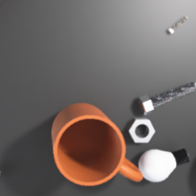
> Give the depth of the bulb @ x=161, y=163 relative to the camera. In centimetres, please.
39.9 cm
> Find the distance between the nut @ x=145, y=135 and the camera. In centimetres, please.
42.0 cm
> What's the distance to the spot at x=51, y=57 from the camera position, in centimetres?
40.0 cm
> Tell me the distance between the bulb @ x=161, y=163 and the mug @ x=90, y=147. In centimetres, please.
8.0 cm
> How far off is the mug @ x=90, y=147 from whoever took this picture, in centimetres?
41.5 cm
